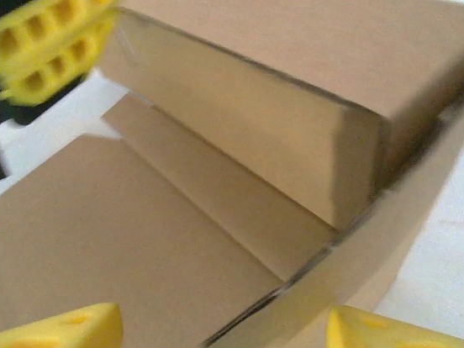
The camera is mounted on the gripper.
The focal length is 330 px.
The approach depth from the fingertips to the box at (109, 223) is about 17.4 centimeters.
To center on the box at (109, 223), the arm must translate left.
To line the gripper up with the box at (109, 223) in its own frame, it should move 9.7 centimeters left and 7.1 centimeters down.
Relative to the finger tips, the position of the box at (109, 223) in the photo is higher.
